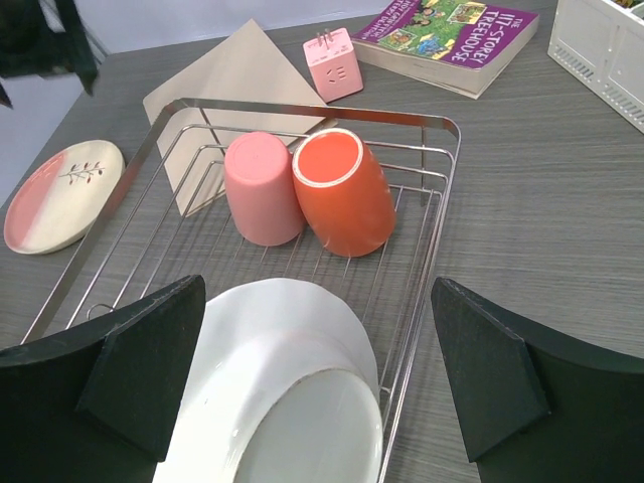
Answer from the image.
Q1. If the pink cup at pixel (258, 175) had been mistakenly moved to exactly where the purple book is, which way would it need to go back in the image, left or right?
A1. left

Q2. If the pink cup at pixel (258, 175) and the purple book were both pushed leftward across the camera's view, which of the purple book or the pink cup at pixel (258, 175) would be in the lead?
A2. the pink cup

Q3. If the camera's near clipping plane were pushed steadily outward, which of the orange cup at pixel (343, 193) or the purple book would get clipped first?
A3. the orange cup

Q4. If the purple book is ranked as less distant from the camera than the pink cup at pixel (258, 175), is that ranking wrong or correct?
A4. wrong

